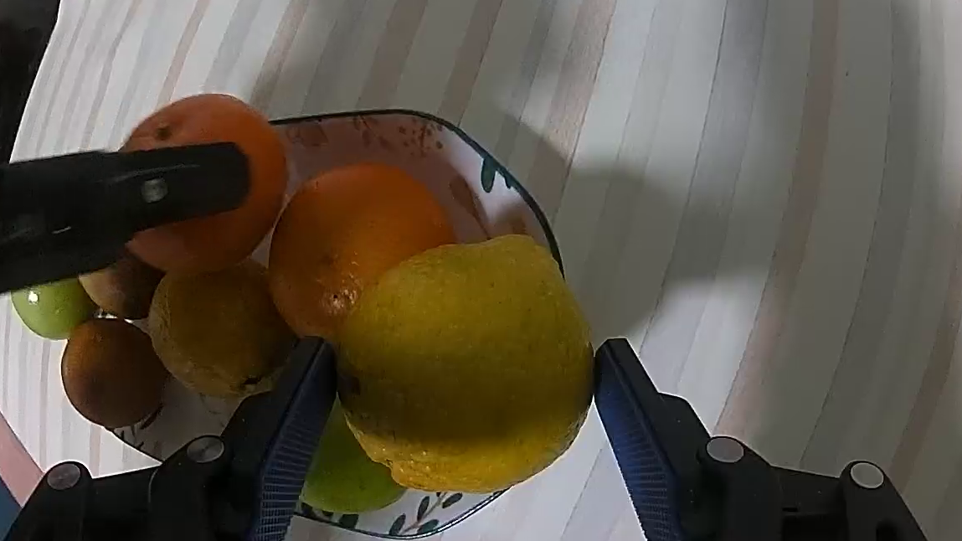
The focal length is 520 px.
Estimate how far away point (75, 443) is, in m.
0.266
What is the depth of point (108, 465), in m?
0.252
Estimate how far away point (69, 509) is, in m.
0.049
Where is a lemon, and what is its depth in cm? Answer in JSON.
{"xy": [468, 346], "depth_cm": 9.5}
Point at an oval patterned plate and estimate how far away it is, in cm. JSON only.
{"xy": [482, 198], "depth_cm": 17.6}
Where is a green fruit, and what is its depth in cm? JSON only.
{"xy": [49, 308], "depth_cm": 19.3}
